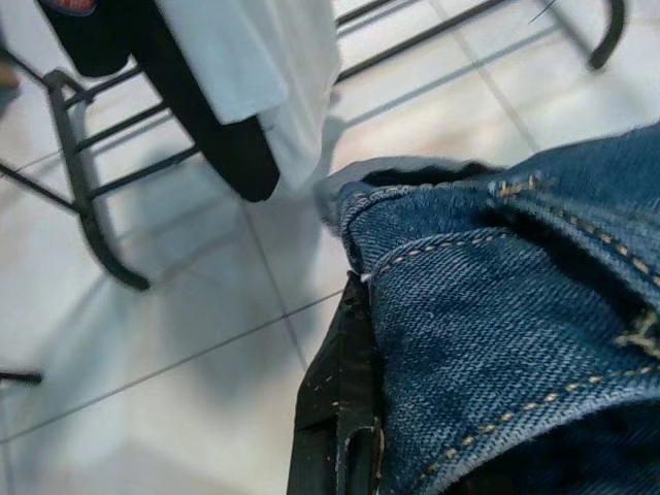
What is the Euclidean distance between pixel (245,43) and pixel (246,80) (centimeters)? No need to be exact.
Approximately 3cm.
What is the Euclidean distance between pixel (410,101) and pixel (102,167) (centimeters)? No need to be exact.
Approximately 65cm.
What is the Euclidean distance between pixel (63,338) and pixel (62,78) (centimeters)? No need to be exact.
Approximately 54cm.
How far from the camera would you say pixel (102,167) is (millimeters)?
866mm.
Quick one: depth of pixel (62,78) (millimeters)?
Roughly 871mm from the viewpoint.
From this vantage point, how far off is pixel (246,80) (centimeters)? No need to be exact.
Estimated at 37cm.
